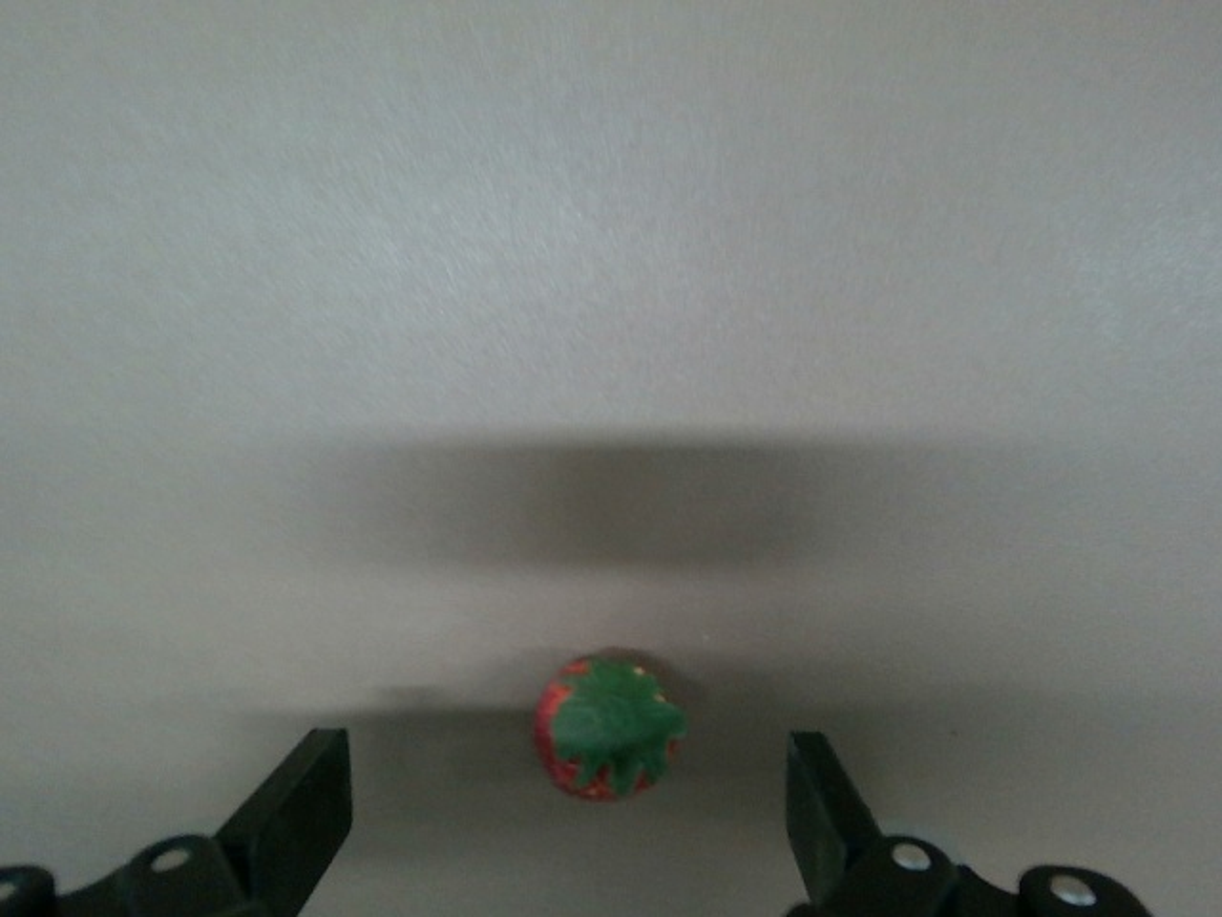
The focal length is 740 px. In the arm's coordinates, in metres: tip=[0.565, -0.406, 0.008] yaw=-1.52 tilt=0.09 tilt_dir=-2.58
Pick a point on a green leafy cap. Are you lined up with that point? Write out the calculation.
Green leafy cap: at (608, 728)
Spot straight below the gripper: (570, 746)
Gap right in the image ≈ 0.008 m
Gap up in the image ≈ 0.010 m
Image right, in the arm's axes = (cos(yaw), sin(yaw)) = (cos(-1.52), sin(-1.52)) = (0.051, -0.999)
Image up, in the arm's axes = (-sin(yaw), cos(yaw)) = (0.999, 0.051)
Move = gap right × image right + gap up × image up = 0.008 × (0.051, -0.999) + 0.010 × (0.999, 0.051) = (0.010, -0.007) m
Goal = tip + move = (0.565, -0.406) + (0.010, -0.007) = (0.575, -0.413) m
Distance to move = √(0.010² + (-0.007)²) = 0.012 m
Lined up (within 0.02 m)? 0.012 < 0.02, so yes
